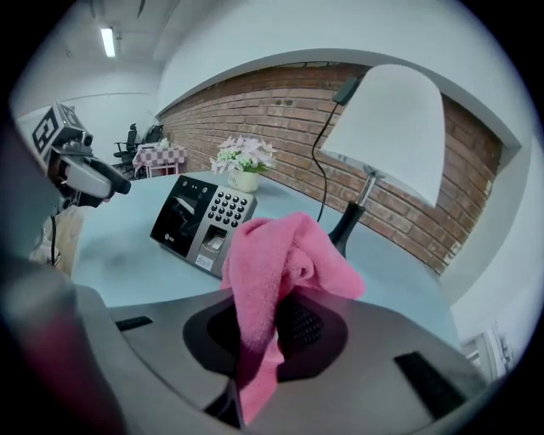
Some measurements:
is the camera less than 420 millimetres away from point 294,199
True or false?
False

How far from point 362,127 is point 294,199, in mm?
Around 430 millimetres

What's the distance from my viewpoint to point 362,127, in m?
Around 0.111 metres

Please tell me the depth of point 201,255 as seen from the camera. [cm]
Around 16.2 centimetres

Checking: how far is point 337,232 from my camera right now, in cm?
Around 23.6 centimetres

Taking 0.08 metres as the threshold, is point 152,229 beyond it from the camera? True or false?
True

